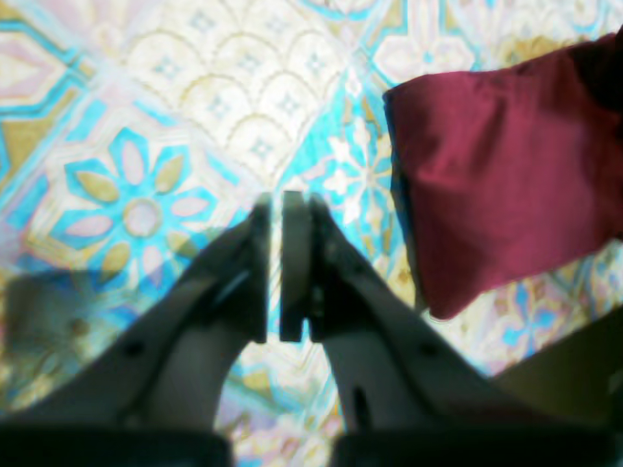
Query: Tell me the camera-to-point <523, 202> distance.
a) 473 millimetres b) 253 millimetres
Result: b) 253 millimetres
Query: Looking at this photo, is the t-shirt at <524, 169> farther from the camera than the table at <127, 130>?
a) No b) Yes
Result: b) Yes
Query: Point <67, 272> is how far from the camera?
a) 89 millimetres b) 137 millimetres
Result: b) 137 millimetres
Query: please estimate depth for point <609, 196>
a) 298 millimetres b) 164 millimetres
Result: a) 298 millimetres
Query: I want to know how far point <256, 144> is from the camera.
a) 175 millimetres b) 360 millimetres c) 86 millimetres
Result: a) 175 millimetres
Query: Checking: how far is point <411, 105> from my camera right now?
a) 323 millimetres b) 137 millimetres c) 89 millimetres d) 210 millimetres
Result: d) 210 millimetres
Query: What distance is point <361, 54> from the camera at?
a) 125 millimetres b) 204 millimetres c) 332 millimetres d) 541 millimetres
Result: b) 204 millimetres
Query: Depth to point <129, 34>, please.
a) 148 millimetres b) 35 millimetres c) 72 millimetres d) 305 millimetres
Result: a) 148 millimetres
